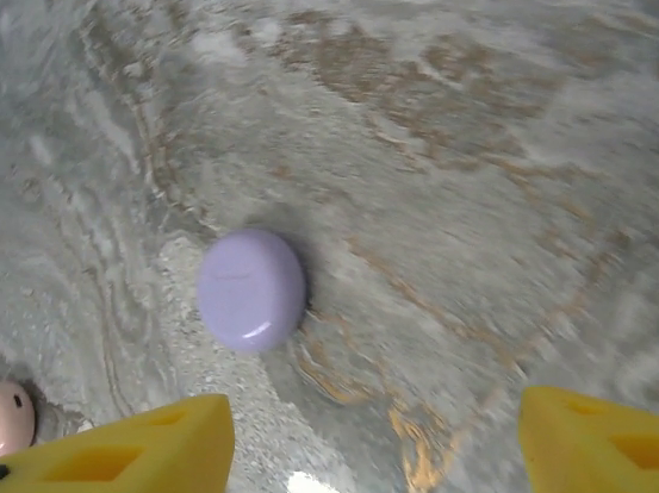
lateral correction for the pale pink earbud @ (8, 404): left
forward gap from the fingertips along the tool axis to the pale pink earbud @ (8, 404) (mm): 131
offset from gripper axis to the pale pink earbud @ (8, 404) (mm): left: 209, then down: 130
